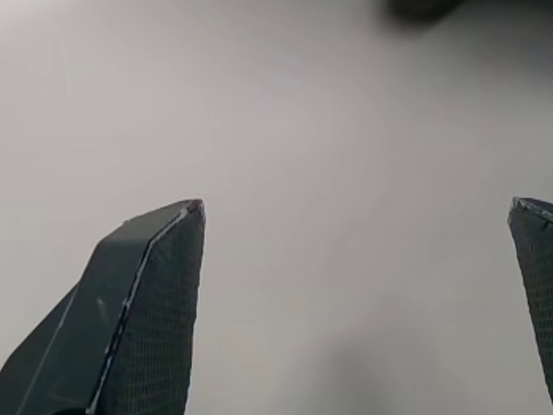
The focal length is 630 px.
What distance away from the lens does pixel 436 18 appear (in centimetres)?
22.3

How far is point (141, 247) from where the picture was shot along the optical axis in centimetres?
7.7

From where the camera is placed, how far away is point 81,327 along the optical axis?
0.07 metres

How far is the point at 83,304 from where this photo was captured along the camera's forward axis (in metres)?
0.07

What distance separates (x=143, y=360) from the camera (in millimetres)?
72

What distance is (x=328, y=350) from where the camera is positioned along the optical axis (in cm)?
13.1

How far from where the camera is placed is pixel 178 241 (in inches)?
3.53

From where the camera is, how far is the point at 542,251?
9.1 centimetres
